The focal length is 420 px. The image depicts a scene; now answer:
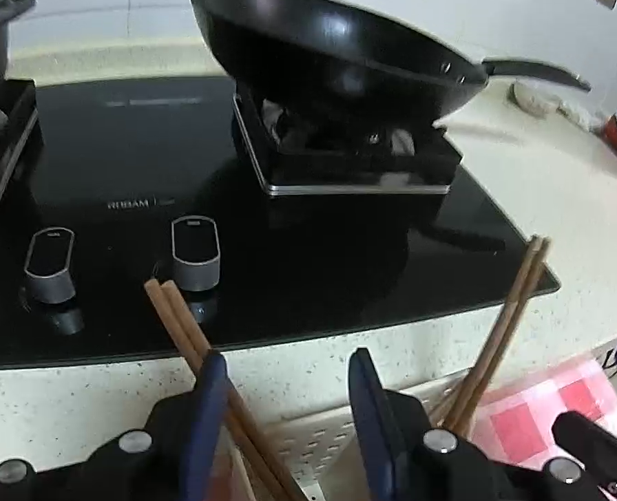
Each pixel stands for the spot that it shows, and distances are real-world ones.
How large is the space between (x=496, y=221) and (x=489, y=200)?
0.038m

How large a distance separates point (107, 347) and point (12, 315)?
8.0cm

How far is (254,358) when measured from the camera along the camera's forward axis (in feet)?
0.884

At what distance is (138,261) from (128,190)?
90 millimetres

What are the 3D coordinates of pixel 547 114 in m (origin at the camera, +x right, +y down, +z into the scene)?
(0.562, -0.318, 0.847)

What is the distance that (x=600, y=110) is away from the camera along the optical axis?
0.967 m

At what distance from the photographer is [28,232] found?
0.979ft

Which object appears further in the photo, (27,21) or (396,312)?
(27,21)

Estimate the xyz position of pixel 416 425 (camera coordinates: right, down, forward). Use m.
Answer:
(0.026, 0.041, 0.092)

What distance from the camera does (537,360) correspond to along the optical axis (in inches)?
12.31

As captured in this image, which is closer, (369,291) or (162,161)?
(369,291)

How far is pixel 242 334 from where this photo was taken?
27.7 cm

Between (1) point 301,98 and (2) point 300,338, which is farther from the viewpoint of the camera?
(1) point 301,98

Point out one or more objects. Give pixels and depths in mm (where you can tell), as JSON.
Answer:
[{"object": "wok", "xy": [338, 54]}, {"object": "white perforated utensil caddy", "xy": [325, 493], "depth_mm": 272}]

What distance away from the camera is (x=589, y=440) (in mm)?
127

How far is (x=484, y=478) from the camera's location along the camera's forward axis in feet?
0.222

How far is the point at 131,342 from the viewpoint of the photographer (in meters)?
0.253

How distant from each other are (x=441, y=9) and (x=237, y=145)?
528 mm
